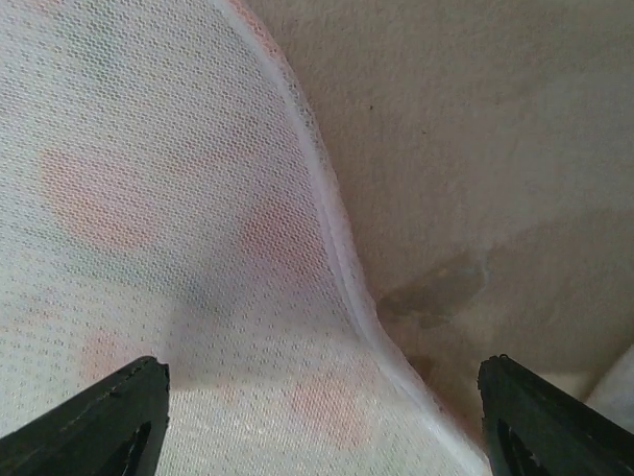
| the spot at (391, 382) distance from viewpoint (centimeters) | 10.1 |
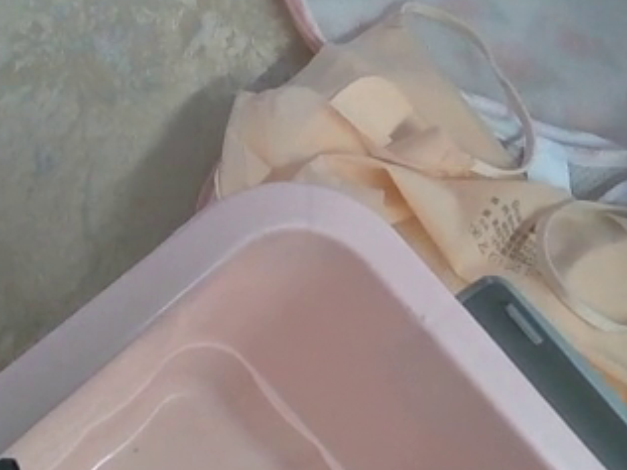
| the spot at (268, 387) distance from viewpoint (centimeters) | 27.1 |
